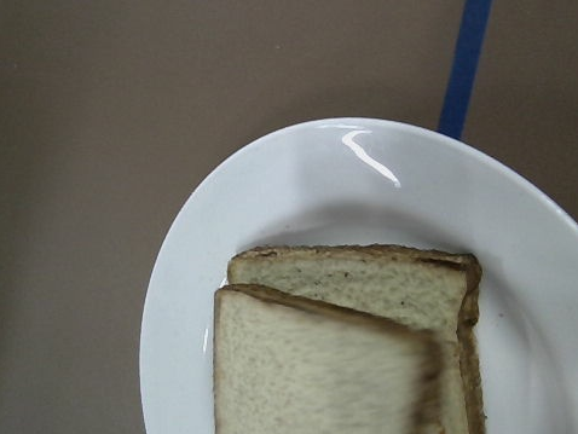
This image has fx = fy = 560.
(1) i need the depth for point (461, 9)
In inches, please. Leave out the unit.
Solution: 8.4
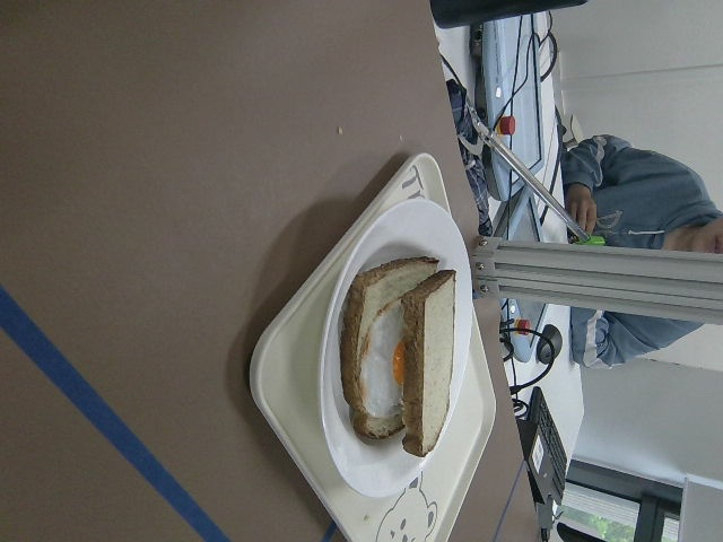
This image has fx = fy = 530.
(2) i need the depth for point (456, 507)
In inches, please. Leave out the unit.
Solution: 22.5
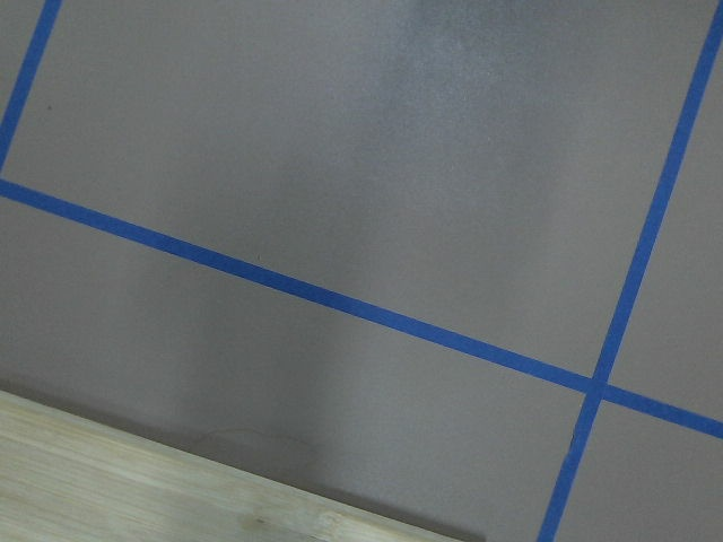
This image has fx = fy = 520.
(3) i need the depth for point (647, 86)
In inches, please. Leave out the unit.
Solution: 12.9
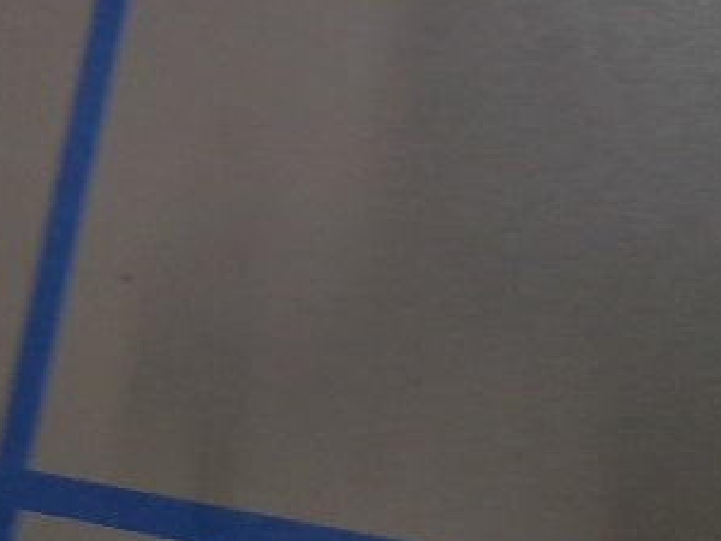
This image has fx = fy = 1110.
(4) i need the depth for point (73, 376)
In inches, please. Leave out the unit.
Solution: 10.8
